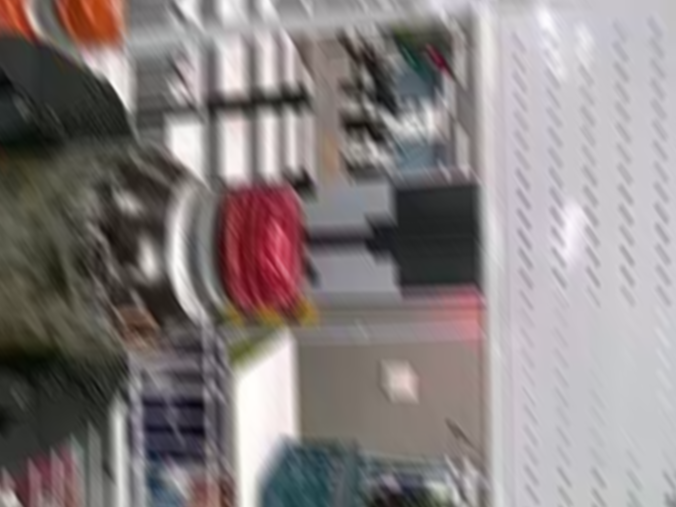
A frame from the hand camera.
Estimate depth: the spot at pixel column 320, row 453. Roughly 1.44m.
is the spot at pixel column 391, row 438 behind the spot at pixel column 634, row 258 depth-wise Yes.
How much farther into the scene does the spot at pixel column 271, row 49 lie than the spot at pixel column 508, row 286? Approximately 4.04m.
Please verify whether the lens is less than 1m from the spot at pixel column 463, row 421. No.
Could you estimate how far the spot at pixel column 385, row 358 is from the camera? Approximately 2.05m.
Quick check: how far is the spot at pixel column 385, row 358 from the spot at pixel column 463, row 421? 0.41m
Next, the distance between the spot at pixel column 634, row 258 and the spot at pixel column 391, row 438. That's roughly 1.85m.
